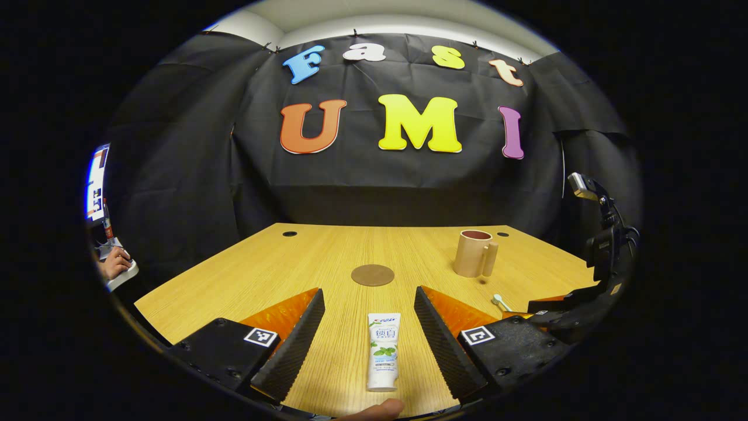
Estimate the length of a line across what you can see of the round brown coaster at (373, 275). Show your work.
True size ≈ 9.2 cm
Edge pixels: (350, 275), (394, 275)
Size in pixels = 394 − 350 = 44 px
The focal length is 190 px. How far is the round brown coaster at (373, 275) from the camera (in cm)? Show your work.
Distance = focal length × true size / size in pixels = 190 × 9.2 / 44 = 39.7 cm
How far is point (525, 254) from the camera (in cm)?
41.9
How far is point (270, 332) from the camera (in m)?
0.07
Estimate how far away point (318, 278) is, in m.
0.35
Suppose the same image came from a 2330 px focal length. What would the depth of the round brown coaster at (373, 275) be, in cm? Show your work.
Distance = focal length × true size / size in pixels = 2330 × 9.2 / 44 = 487.2 cm
